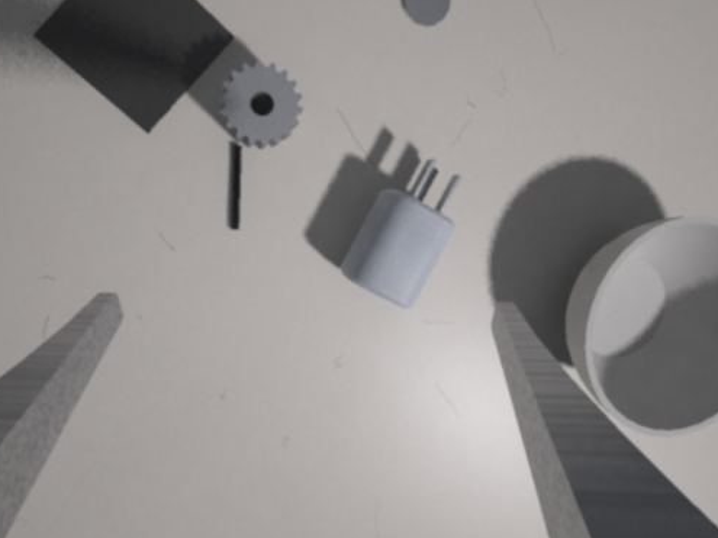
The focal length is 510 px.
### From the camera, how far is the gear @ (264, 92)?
~0.175m

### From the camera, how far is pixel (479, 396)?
~0.246m

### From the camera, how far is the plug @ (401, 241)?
~0.192m

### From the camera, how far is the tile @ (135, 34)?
~0.180m

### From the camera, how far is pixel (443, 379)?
~0.239m

